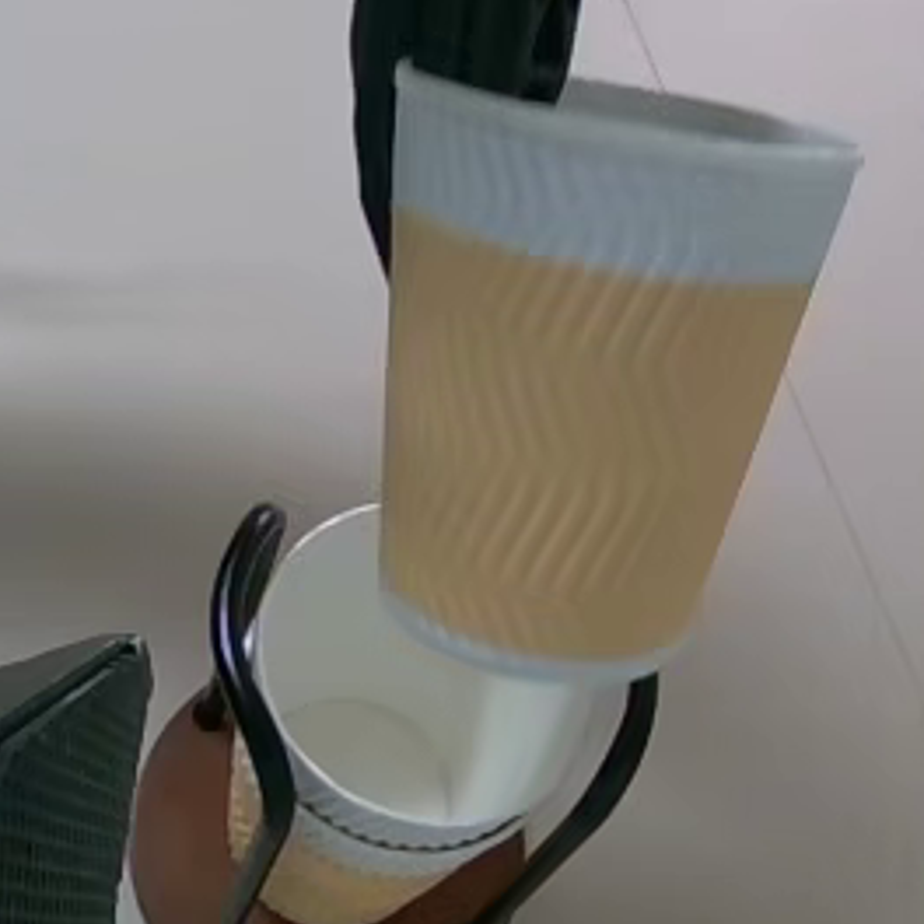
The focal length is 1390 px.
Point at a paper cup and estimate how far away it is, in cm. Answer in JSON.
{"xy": [607, 253], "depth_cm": 18.1}
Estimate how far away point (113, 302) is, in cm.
42.6
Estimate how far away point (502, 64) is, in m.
0.206
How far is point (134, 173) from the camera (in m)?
0.452
